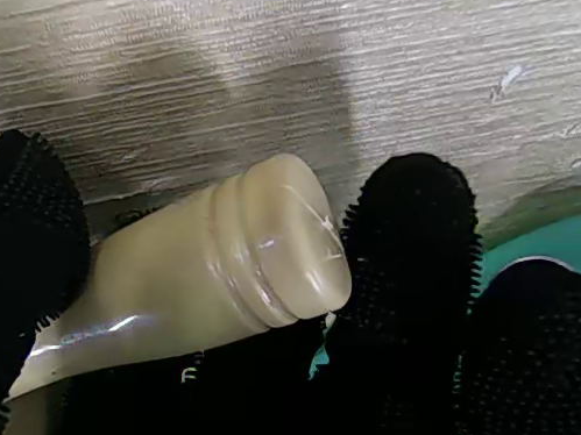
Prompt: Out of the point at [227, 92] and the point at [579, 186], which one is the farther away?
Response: The point at [579, 186].

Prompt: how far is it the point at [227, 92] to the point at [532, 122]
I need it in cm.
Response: 6 cm.

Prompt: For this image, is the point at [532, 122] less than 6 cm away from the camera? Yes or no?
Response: No.

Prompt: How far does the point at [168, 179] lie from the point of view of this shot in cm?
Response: 11 cm.

